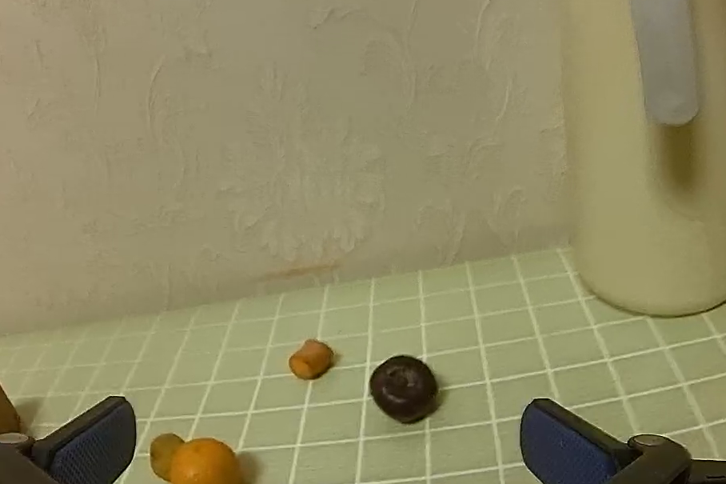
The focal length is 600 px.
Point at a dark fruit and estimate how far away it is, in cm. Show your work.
Pixel: (402, 383)
Edges: (387, 359), (422, 417)
Size in the image = sqrt((422 - 387)^2 + (417 - 359)^2) = 68 px
Actual size: about 4.0 cm
Depth = focal length * actual size / size in the image = 600 * 4.0 / 68 = 35.3 cm
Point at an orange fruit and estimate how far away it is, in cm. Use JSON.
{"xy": [202, 470], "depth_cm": 29.8}
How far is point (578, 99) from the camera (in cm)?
33.5
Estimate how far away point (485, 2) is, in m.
0.398
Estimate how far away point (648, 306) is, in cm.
34.9
